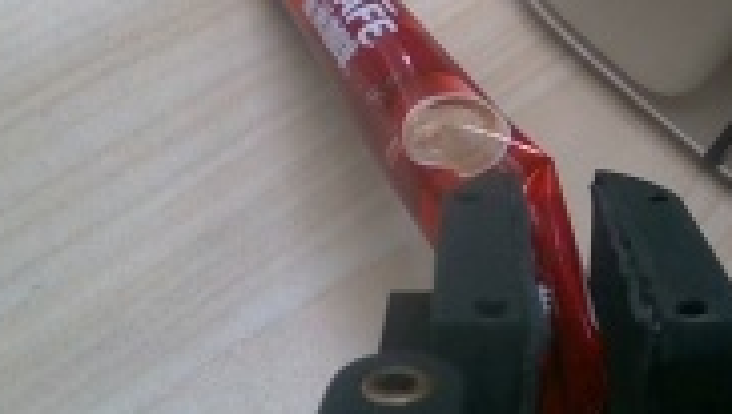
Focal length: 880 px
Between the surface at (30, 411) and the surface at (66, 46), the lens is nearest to the surface at (30, 411).
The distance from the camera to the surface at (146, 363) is one hundred forty-six millimetres.
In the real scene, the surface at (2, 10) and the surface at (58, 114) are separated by twenty-eight millimetres, point to point.
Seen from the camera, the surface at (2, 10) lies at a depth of one hundred seventy-eight millimetres.
